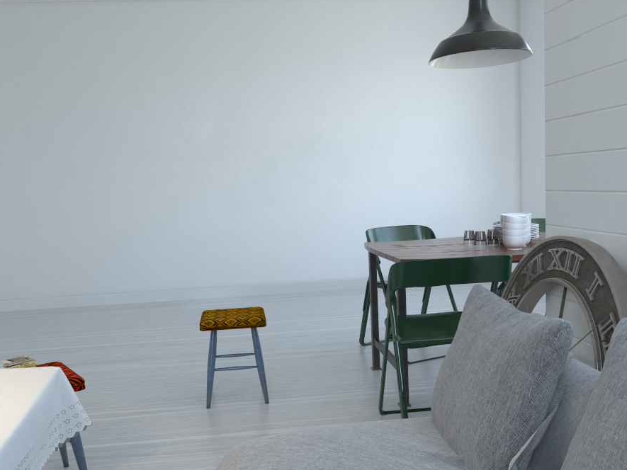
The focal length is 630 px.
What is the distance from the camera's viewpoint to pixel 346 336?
18.4ft

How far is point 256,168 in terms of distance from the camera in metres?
7.79

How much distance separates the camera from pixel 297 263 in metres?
7.95

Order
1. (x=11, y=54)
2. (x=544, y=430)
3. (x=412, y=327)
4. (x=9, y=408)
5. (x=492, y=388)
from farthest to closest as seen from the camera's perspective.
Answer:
(x=11, y=54) → (x=412, y=327) → (x=9, y=408) → (x=492, y=388) → (x=544, y=430)

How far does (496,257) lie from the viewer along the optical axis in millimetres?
3145

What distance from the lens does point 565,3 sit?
2.53m

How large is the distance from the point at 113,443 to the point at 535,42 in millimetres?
6636

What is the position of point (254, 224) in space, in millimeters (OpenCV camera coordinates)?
(-736, -128, 7843)

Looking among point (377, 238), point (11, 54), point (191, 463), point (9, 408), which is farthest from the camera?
point (11, 54)

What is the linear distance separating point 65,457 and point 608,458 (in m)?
2.68

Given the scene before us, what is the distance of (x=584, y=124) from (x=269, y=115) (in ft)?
18.5

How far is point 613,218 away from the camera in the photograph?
2.27 m

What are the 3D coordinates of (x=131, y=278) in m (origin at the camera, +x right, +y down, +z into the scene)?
(-2.25, 0.54, 7.71)

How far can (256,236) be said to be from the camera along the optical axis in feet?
25.8

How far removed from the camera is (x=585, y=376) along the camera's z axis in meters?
1.72

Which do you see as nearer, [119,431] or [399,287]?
[399,287]

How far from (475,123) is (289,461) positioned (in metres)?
6.85

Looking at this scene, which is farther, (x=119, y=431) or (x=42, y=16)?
(x=42, y=16)

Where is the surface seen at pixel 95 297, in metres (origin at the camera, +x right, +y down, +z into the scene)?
(-2.67, 0.77, 7.64)

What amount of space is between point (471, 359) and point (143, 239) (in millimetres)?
6283

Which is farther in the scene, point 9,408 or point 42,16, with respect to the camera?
point 42,16

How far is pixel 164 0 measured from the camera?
750 cm

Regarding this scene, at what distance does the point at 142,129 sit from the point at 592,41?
6.10 metres
